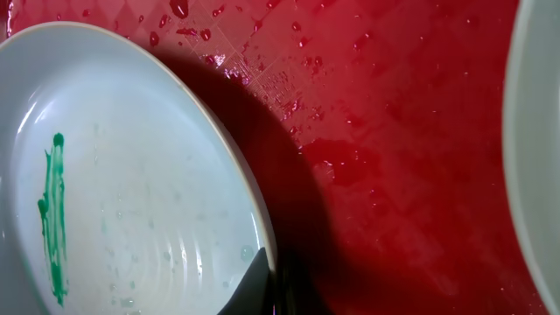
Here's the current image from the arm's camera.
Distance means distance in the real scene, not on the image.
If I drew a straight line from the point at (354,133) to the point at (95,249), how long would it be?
5.1 in
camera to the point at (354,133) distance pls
3.3 in
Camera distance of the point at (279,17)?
3.5 in
